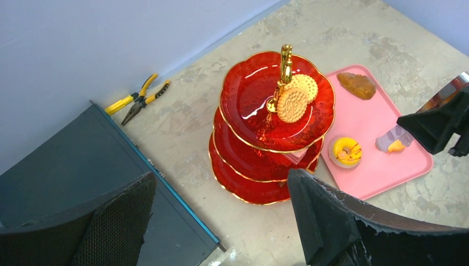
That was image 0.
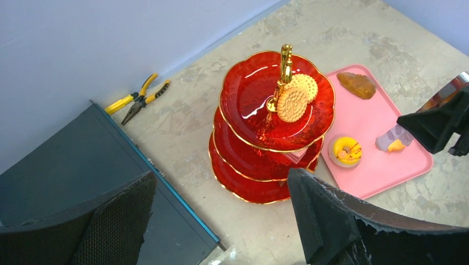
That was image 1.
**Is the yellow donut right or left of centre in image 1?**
right

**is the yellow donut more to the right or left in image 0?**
right

